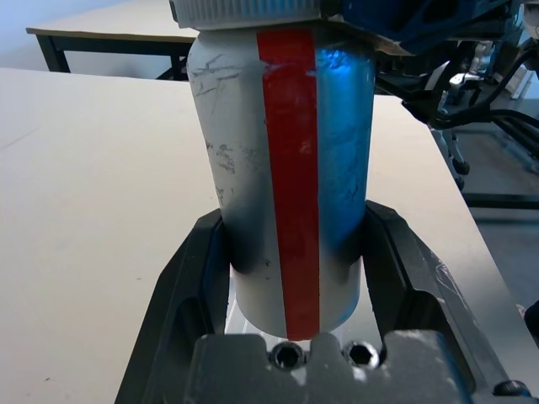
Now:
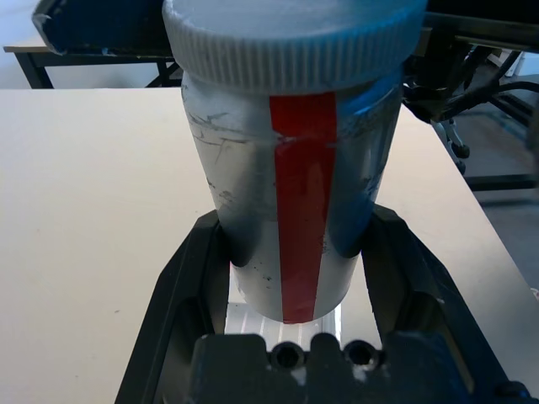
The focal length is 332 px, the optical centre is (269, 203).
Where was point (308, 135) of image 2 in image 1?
moved
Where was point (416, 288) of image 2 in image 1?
on the gripper
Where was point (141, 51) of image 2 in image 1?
moved
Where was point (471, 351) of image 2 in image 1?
on the gripper
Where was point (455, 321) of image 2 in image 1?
on the gripper
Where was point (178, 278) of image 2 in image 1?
on the gripper
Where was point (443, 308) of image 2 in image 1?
on the gripper
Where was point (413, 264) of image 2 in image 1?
on the gripper
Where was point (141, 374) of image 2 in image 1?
on the gripper
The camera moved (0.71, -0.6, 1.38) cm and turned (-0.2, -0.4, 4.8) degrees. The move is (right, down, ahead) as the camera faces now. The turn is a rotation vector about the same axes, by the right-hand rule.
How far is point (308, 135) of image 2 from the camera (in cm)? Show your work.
In image 1: it moved, so can't triangulate
Depth by eye ≈ 6.8 cm
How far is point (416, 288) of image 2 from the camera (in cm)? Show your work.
In image 1: it moves with the camera, so can't triangulate
Depth by eye ≈ 7.7 cm
